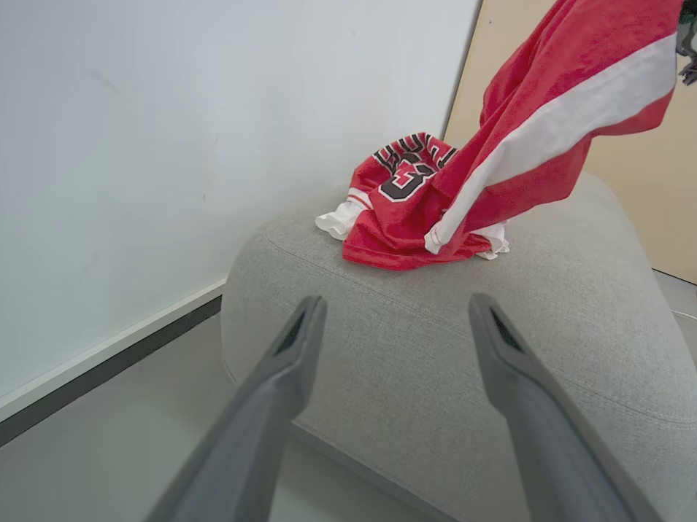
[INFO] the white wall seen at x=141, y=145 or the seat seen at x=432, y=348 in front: The seat.
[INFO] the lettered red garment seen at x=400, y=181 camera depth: 38.1 centimeters.
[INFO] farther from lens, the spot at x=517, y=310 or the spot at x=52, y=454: The spot at x=52, y=454.
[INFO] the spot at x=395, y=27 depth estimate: 93.3 centimeters.
